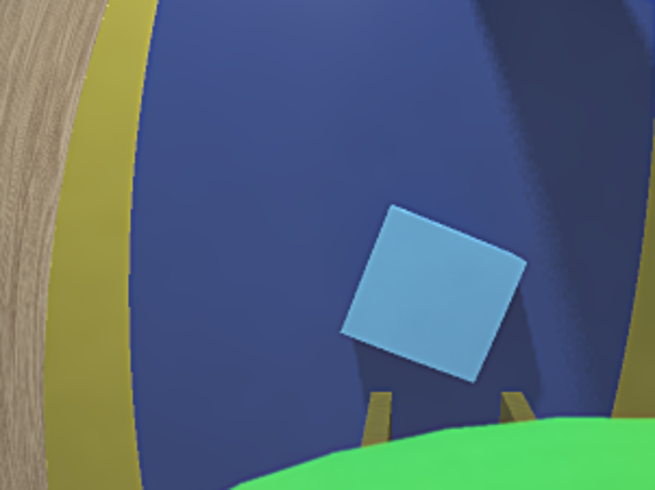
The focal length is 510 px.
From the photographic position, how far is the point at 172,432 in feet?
0.943

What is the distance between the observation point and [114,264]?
28.2 centimetres

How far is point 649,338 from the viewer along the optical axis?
0.240 meters

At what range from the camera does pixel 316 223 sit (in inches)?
10.27

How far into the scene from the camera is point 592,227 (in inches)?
9.43

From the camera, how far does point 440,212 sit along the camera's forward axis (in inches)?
9.88

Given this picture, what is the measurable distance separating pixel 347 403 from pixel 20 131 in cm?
102.6

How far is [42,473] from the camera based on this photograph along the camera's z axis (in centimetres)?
105.2

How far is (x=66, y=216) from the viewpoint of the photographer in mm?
284

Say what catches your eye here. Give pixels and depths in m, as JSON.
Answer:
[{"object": "block", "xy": [434, 295], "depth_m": 0.221}]

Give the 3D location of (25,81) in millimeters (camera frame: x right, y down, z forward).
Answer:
(-673, -346, 949)

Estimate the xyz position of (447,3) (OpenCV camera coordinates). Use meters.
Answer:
(0.059, -0.126, 0.239)
